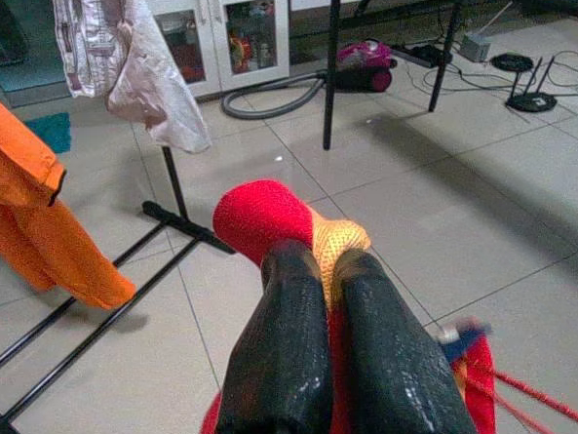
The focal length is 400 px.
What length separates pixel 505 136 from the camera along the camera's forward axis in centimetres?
143.8

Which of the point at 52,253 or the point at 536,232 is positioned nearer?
the point at 52,253

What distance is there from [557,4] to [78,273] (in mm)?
998

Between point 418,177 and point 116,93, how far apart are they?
931 mm

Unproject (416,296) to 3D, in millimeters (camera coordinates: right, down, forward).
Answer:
(322, 203, 990)

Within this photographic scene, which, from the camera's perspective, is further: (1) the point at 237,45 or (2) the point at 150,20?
(1) the point at 237,45

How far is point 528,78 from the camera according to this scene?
1.702m

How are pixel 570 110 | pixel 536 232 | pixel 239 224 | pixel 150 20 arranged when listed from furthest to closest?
pixel 570 110 → pixel 536 232 → pixel 150 20 → pixel 239 224

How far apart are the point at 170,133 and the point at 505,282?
0.894 meters

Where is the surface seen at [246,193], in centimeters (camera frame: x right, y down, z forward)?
(-1.2, -0.6, 11.0)

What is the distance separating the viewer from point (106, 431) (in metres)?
0.793

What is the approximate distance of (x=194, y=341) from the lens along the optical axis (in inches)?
36.32

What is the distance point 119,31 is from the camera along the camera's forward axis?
0.723 m

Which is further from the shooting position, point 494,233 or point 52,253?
point 494,233

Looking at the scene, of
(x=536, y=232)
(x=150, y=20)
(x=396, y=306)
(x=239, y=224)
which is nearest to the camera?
(x=396, y=306)

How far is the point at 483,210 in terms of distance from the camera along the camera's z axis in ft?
3.892

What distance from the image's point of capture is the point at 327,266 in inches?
3.68

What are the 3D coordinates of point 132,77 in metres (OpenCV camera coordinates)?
(-0.304, -0.270, 0.763)

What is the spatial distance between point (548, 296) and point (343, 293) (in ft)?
3.674

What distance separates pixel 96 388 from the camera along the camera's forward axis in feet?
2.794

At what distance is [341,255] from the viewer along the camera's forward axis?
0.095 m

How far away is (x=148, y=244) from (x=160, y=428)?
50.3cm

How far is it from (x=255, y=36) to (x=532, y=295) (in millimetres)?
1318
